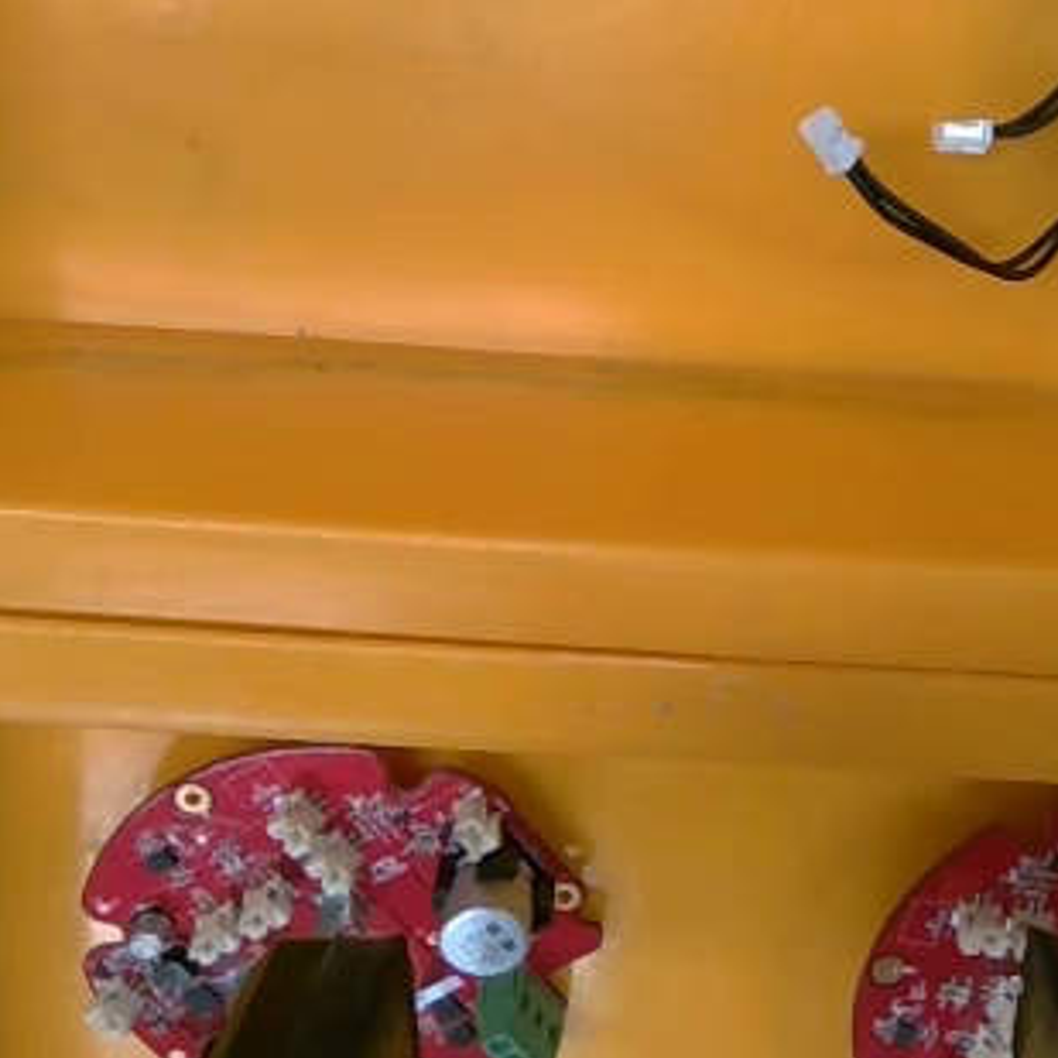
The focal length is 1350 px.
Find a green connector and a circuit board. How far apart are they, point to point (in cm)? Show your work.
Green connector: at (522, 1025), depth ≈ 25.1 cm
Circuit board: at (193, 857), depth ≈ 24.1 cm
Offset in the image plane ≈ 6.8 cm
Depth offset = 25.1 - 24.1 = 1.0 cm
Total distance = √(offset in the image plane² + depth offset²) = √(6.8² + 1.0²) = 6.9 cm
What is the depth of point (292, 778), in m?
0.237
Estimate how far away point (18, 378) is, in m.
0.211
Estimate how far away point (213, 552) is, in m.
0.173
